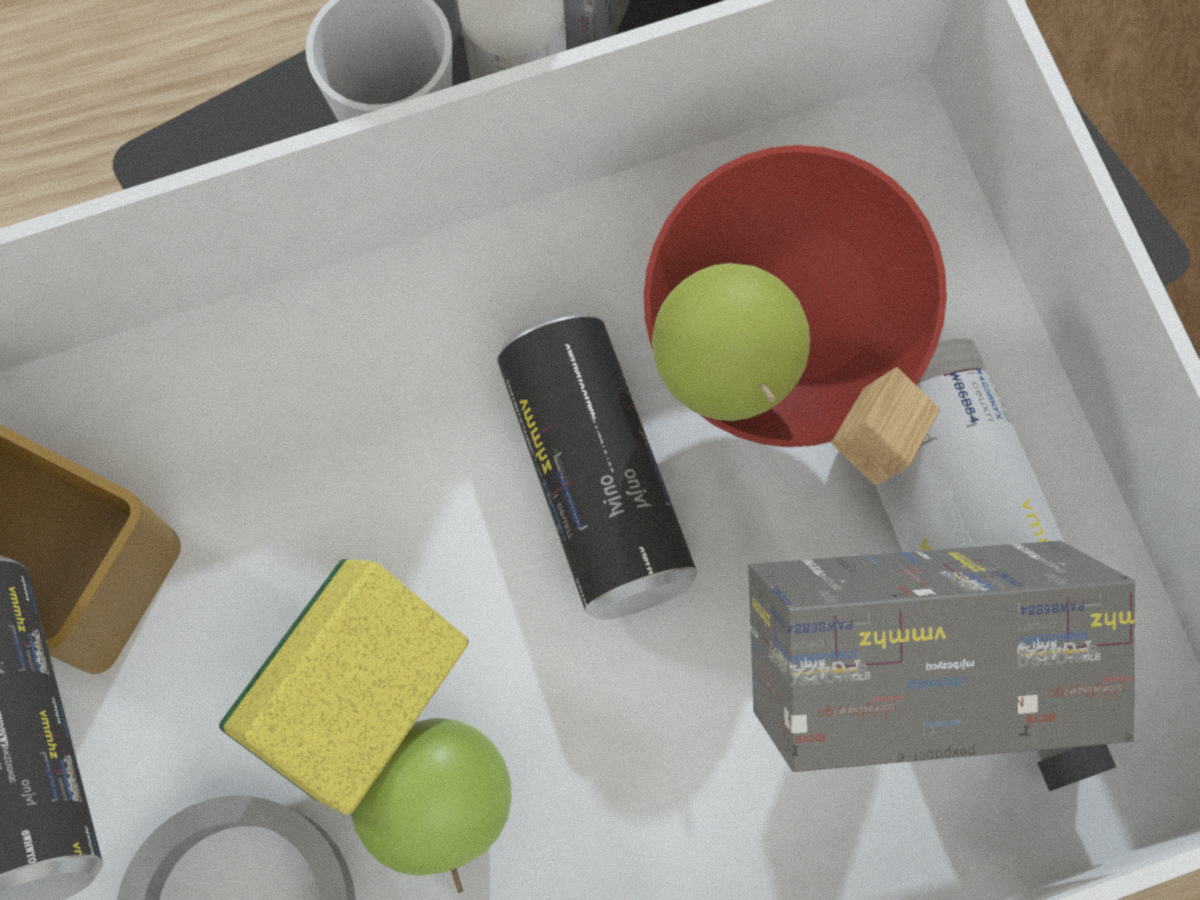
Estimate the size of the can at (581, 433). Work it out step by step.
Actual size: about 13.8 cm
Endpoints: (539, 320), (647, 608)
Size in pixels = sqrt((647 - 539)^2 + (608 - 320)^2) = 308 px
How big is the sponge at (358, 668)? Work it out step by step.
Actual size: about 8.9 cm
Endpoints: (280, 774), (414, 594)
Size in pixels = sqrt((414 - 280)^2 + (774 - 594)^2) = 224 px
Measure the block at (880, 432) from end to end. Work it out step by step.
Actual size: about 4.2 cm
Endpoints: (852, 462), (920, 391)
Size in pixels = sqrt((920 - 852)^2 + (462 - 391)^2) = 98 px
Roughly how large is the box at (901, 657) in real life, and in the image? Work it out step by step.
Actual size: about 14.5 cm
Endpoints: (752, 669), (1134, 640)
Size in pixels = sqrt((1134 - 752)^2 + (669 - 640)^2) = 383 px
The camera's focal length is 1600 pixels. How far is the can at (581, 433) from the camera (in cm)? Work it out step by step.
Distance from the camera = focal length * actual size / size in pixels = 1600 * 13.8 / 308 = 71.7 cm
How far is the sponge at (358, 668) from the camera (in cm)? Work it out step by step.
Distance from the camera = focal length * actual size / size in pixels = 1600 * 8.9 / 224 = 63.6 cm
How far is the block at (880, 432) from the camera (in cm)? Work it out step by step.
Distance from the camera = focal length * actual size / size in pixels = 1600 * 4.2 / 98 = 68.6 cm
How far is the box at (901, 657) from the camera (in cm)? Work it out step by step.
Distance from the camera = focal length * actual size / size in pixels = 1600 * 14.5 / 383 = 60.6 cm
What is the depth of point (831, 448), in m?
0.76
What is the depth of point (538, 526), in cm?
75.2
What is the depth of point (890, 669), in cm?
58.6
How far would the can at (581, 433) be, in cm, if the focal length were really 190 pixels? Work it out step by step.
Distance from the camera = focal length * actual size / size in pixels = 190 * 13.8 / 308 = 8.5 cm
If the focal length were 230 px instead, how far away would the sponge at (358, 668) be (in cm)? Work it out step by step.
Distance from the camera = focal length * actual size / size in pixels = 230 * 8.9 / 224 = 9.1 cm
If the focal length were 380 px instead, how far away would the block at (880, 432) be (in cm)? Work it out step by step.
Distance from the camera = focal length * actual size / size in pixels = 380 * 4.2 / 98 = 16.3 cm
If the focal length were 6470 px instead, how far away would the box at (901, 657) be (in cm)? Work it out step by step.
Distance from the camera = focal length * actual size / size in pixels = 6470 * 14.5 / 383 = 244.9 cm
